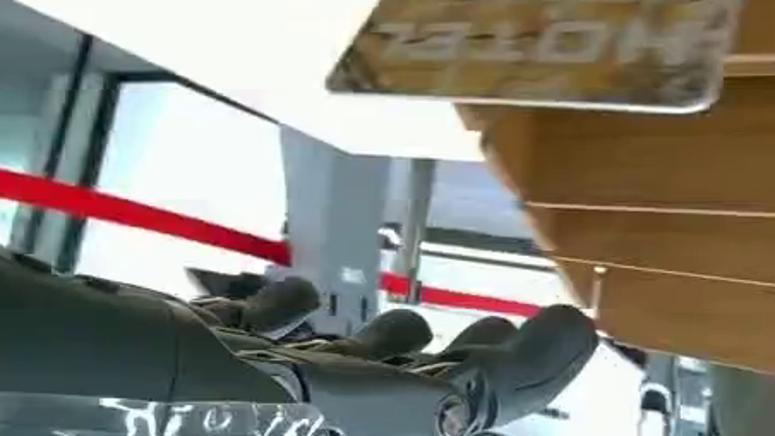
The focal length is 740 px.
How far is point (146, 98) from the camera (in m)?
3.526
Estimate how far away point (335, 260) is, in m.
1.496
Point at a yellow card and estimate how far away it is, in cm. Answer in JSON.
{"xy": [547, 16], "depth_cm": 10.1}
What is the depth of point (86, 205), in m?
1.234
